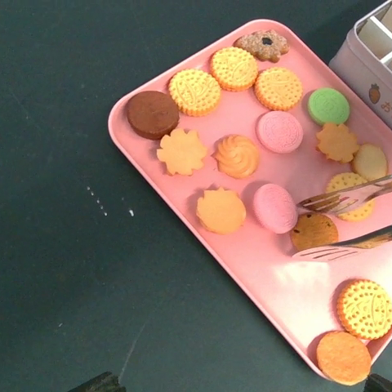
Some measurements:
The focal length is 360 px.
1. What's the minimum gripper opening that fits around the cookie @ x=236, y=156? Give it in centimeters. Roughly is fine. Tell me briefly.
Edge to edge, the cookie @ x=236, y=156 spans 4 cm.
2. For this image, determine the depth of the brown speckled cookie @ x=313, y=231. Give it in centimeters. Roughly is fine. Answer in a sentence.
The range from the camera to the brown speckled cookie @ x=313, y=231 is 31 cm.
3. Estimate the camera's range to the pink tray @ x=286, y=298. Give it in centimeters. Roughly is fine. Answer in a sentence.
The pink tray @ x=286, y=298 appears at a camera distance of 29 cm.
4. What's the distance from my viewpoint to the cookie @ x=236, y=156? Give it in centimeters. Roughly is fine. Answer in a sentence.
Looking through the camera, the cookie @ x=236, y=156 is about 31 cm away.
